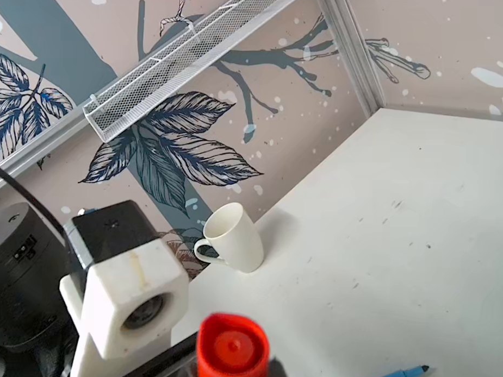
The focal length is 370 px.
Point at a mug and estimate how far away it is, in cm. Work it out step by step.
Pixel: (231, 235)
Opposite edges: (204, 227), (262, 243)
Size in the image = sqrt((262 - 204)^2 + (243 - 227)^2) = 60 px
True size ≈ 10.6 cm
Distance from the camera = focal length * true size / size in the image = 370 * 10.6 / 60 = 65.4 cm
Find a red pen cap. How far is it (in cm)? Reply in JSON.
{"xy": [231, 339], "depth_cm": 7.3}
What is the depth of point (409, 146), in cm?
68.5
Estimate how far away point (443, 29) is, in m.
0.642
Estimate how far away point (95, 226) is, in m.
0.137
